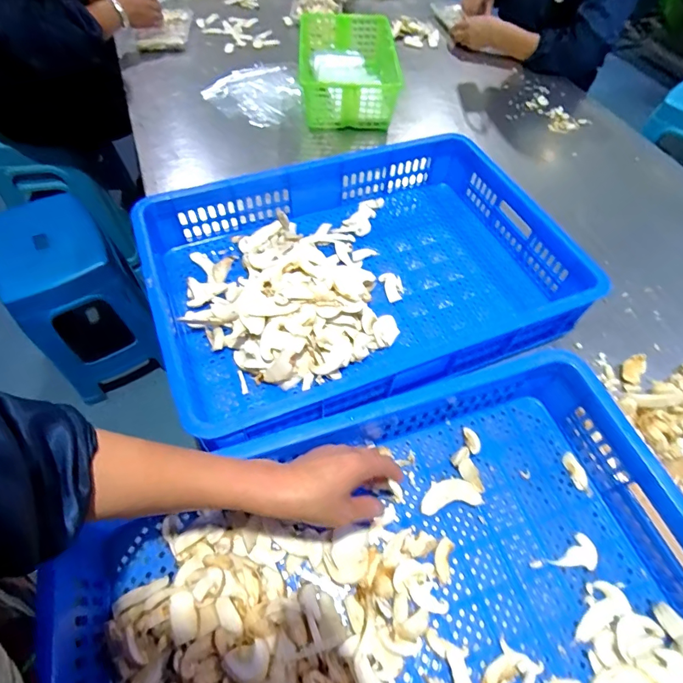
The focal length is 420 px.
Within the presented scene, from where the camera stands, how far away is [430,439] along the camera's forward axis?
0.543 m

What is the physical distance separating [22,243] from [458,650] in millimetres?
1296

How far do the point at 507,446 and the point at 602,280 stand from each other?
0.877ft

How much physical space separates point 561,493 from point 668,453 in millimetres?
169

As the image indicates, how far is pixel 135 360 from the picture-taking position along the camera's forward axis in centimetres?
129.9

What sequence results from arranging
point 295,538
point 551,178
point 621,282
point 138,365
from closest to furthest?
1. point 295,538
2. point 621,282
3. point 551,178
4. point 138,365

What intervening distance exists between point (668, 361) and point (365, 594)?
22.09 inches

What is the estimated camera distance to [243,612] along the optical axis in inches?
16.41

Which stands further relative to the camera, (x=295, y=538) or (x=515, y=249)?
(x=515, y=249)

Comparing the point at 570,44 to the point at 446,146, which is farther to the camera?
the point at 570,44

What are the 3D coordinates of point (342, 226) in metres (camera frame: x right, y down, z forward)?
(0.002, -0.204, 0.745)

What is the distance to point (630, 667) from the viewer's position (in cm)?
40.8

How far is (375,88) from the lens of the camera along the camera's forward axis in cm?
86.8

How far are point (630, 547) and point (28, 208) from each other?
4.624 ft

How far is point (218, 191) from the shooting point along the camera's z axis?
65.3cm

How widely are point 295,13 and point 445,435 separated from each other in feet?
4.243

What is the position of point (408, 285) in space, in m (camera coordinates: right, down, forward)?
(0.111, -0.093, 0.693)

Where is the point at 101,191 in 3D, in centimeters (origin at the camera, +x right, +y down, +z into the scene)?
(-75.0, -46.7, 130.9)

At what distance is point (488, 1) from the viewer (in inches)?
48.98

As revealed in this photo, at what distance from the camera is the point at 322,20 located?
3.386ft

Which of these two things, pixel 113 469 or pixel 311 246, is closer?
pixel 113 469

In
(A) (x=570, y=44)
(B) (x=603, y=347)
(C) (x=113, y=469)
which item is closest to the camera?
(C) (x=113, y=469)

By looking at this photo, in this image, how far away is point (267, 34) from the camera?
1194 mm
